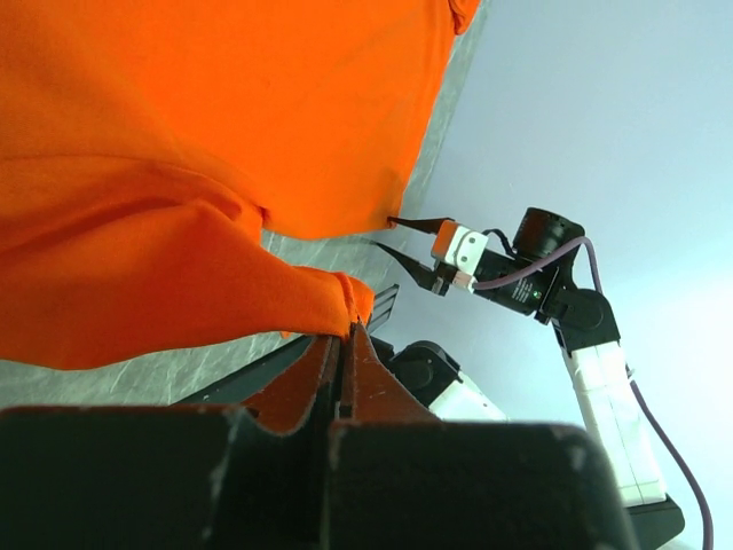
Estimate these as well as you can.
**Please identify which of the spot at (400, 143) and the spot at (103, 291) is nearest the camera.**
the spot at (103, 291)

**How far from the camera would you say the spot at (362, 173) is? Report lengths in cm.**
43.6 centimetres

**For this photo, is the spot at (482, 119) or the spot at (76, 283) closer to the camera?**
the spot at (76, 283)

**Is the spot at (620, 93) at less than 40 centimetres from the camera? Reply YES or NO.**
NO

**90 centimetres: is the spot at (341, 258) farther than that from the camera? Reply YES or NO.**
NO

